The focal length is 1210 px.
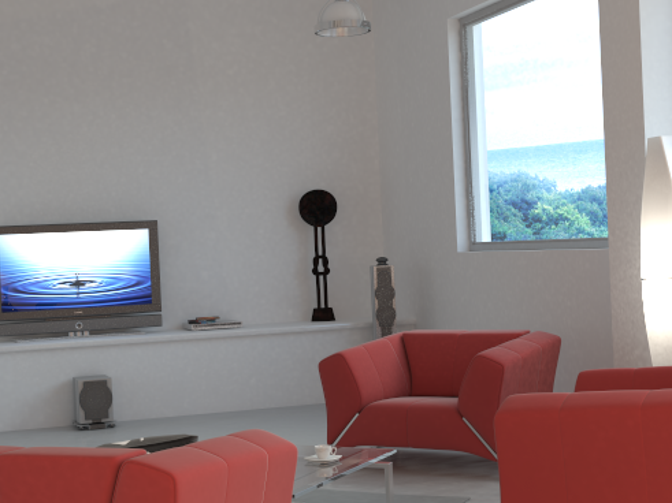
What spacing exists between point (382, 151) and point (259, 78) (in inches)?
49.7

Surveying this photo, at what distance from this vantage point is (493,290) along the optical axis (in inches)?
350

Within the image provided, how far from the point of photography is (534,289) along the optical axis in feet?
27.3

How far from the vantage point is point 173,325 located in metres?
10.2

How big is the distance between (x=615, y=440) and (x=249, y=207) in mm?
6272

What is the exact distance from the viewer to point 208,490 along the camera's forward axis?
3.50m

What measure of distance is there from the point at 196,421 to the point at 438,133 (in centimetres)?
295

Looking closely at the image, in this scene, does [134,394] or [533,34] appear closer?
[533,34]

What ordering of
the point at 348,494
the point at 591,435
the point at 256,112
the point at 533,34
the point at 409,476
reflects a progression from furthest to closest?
the point at 256,112, the point at 533,34, the point at 409,476, the point at 348,494, the point at 591,435

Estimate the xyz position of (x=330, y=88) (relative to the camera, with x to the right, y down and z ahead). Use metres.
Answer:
(-0.05, -1.43, 10.67)

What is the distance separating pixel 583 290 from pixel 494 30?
2269 mm

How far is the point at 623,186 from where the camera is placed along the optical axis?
693 cm

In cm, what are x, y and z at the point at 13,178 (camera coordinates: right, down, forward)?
(-261, -59, 972)

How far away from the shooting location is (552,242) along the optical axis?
828cm

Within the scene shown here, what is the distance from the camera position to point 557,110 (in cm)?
819

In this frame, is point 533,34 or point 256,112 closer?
point 533,34

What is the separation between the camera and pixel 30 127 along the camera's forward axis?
9.77 meters

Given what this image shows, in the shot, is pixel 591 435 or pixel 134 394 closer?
pixel 591 435

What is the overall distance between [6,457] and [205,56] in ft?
23.5

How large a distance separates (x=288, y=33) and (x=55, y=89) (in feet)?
6.83

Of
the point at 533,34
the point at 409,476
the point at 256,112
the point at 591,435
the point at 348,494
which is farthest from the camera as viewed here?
the point at 256,112

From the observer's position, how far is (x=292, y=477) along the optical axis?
4141 mm

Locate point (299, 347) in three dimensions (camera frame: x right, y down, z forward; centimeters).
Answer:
(-30, 79, 991)
